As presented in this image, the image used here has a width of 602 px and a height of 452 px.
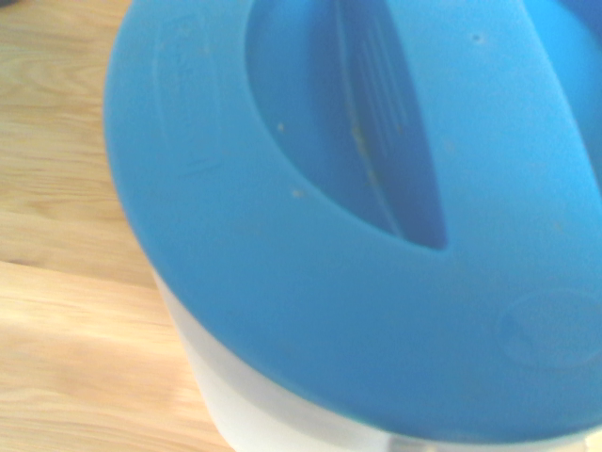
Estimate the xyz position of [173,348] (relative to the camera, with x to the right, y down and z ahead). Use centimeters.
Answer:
(-10.8, 10.7, 48.1)

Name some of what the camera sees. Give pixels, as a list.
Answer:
- pale blue lid (310, 197)

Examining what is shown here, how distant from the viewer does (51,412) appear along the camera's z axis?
0.458 meters

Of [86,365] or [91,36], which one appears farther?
[91,36]

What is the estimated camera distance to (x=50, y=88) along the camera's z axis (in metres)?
0.610

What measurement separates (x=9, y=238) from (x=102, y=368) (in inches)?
6.19

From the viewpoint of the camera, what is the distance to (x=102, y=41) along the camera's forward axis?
0.643 metres

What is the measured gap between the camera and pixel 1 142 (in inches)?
22.72

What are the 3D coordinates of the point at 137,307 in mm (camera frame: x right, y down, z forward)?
(-143, 75, 498)

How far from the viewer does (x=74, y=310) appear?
496 mm

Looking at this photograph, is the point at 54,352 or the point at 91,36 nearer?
the point at 54,352

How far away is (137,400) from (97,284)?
11.0 cm

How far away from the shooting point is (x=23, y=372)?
1.552ft

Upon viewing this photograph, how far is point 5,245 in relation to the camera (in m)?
0.524

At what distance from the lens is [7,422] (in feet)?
1.491

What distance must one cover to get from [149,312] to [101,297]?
0.148 ft

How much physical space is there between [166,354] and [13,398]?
124 mm
